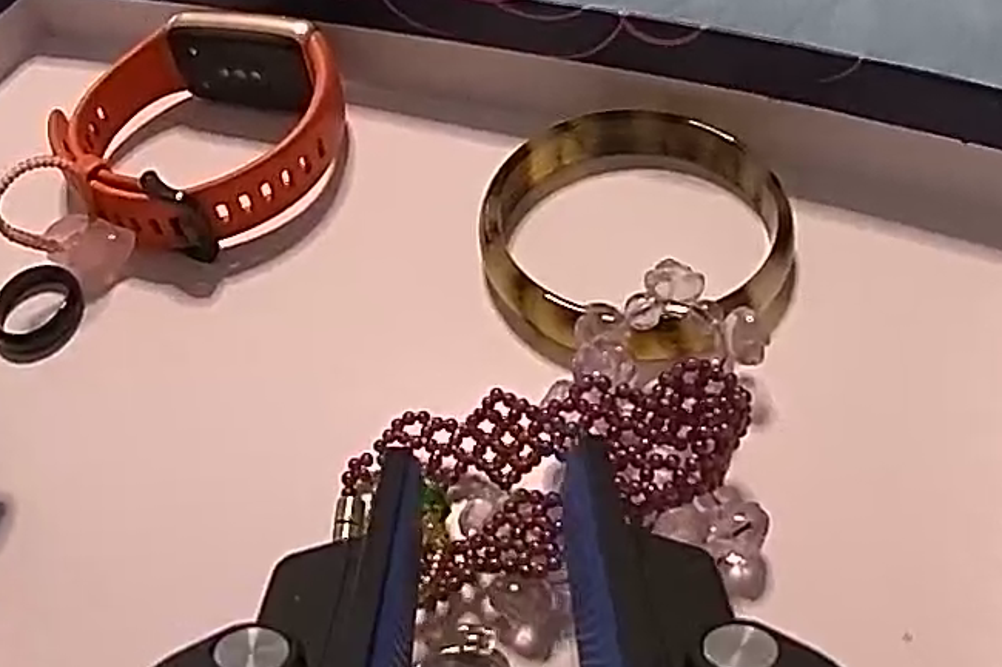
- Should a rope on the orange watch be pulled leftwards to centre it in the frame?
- No
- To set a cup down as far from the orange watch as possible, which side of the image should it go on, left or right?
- Right
